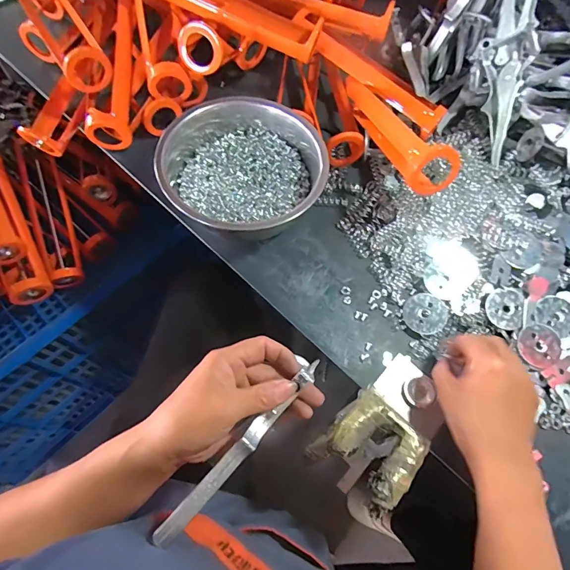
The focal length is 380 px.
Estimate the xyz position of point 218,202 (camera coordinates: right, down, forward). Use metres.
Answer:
(-0.078, -0.097, 0.449)

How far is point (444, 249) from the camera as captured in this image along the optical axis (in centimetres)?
44.5

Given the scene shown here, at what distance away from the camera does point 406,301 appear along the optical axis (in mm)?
434

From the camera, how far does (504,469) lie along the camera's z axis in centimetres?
29.6

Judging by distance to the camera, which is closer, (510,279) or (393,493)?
(393,493)

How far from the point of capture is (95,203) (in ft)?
2.011

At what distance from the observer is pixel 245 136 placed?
1.592 ft

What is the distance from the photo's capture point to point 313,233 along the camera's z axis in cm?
47.6

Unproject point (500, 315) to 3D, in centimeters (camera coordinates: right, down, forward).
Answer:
(23.9, 3.4, 42.4)

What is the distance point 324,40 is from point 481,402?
0.473 metres

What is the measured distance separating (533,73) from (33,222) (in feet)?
2.355

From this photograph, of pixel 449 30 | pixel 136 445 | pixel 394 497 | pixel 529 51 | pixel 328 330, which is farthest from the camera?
pixel 449 30

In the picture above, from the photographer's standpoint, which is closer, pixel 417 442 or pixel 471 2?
pixel 417 442

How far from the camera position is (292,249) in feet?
1.521

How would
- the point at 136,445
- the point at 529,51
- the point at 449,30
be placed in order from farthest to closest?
the point at 449,30 → the point at 529,51 → the point at 136,445

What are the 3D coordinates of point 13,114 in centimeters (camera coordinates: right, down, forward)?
(-45.7, -28.7, 64.2)

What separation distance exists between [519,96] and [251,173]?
0.349 m

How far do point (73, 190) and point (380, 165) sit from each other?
1.552ft

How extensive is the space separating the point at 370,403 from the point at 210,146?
35.6 centimetres

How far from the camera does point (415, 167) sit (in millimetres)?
385

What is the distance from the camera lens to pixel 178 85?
1.693 ft

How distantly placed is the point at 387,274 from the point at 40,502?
390 millimetres
